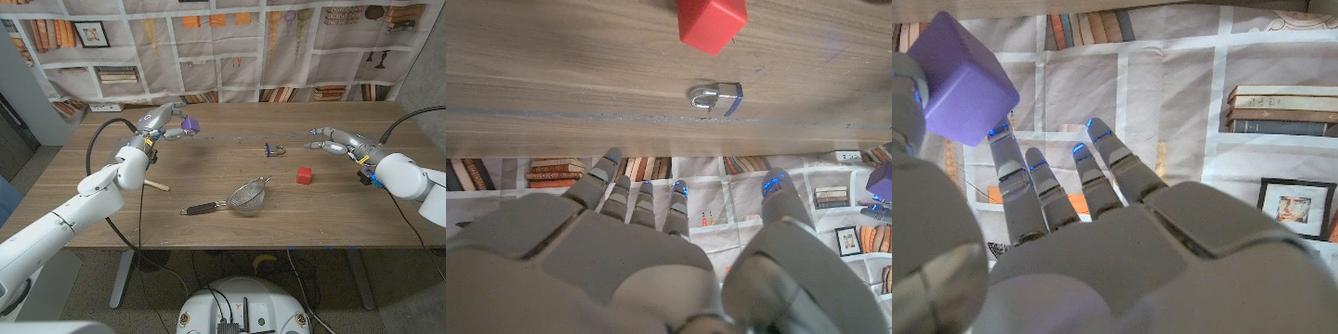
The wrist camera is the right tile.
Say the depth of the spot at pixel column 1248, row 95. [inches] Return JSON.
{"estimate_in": 18.4}
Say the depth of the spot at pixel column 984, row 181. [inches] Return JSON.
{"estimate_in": 21.2}
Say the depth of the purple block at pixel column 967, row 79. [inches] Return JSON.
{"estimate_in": 4.0}
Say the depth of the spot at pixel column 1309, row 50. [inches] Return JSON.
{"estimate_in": 17.4}
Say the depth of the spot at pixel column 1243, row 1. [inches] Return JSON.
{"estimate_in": 17.8}
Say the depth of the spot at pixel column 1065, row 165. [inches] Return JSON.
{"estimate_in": 20.2}
